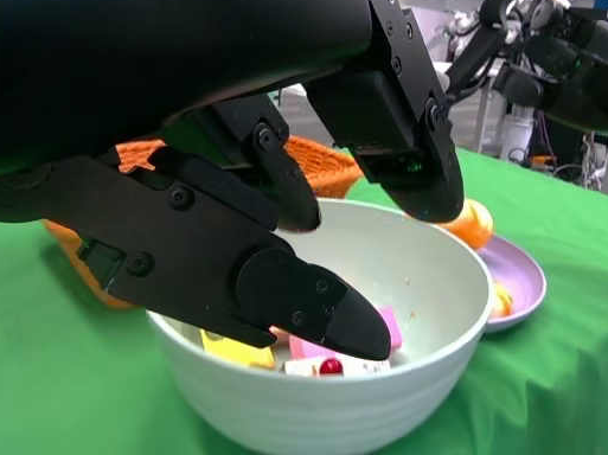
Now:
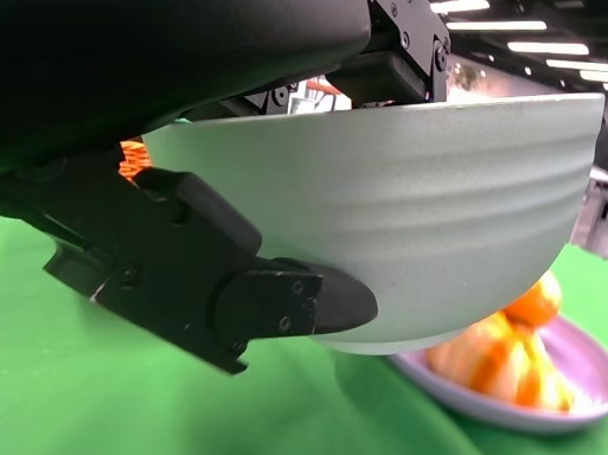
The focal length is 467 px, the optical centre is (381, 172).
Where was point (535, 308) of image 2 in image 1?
[475, 236]
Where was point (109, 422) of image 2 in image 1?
[171, 410]
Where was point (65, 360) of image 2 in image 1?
[107, 372]
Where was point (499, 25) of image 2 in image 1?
out of view
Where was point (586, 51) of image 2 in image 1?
out of view
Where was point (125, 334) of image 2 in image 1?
[145, 336]
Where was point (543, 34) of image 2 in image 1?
out of view
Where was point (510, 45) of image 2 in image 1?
out of view
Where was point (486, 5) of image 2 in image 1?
out of view
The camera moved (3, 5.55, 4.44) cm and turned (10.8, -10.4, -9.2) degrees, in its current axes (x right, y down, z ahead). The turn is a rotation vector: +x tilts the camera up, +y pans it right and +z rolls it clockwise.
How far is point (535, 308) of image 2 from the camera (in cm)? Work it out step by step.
Match in image 1: (475, 236)
Lens distortion: small
With the camera's turn undone = (475, 236) rotated by (-10.8, 10.4, 9.2) degrees = (554, 359)
Disparity in y = 359 − 308 = 51 px
Pixels from centre = 359 − 172 = 187 px
Depth = (focal length × move down − pixels from centre × move ahead) / disparity = (467 × 5.55 − 187 × 4.44) / 51 = (2591.85 − 830.28) / 51 = 1761.57 / 51 = 34.5 cm
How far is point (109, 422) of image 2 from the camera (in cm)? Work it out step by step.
Match in image 1: (171, 410)
Lens distortion: small
With the camera's turn undone = (171, 410) rotated by (-10.8, 10.4, 9.2) degrees = (206, 477)
Disparity in x = 206 − 109 = 97 px
Pixels from centre = 206 − 381 = -175 px
Depth = (focal length × move right − pixels from centre × move ahead) / disparity = (467 × 3 − (-175) × 4.44) / 97 = (1401 − (-777)) / 97 = 2178 / 97 = 22.5 cm
